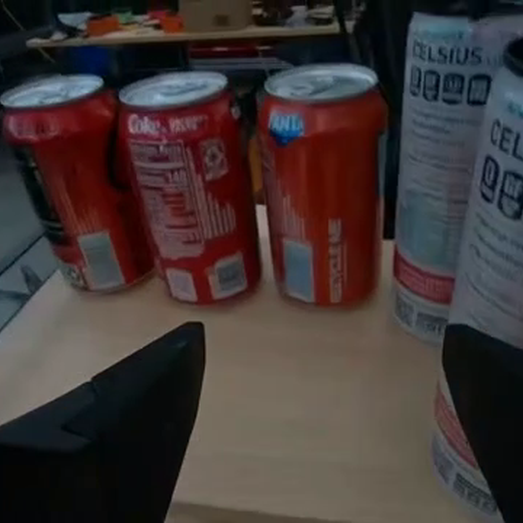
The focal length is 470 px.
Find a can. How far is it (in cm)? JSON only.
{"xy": [321, 111], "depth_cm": 20.8}
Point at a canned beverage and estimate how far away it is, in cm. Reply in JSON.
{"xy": [180, 115], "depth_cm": 21.7}
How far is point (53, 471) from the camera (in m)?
0.048
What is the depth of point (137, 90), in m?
0.236
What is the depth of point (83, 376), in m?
0.250
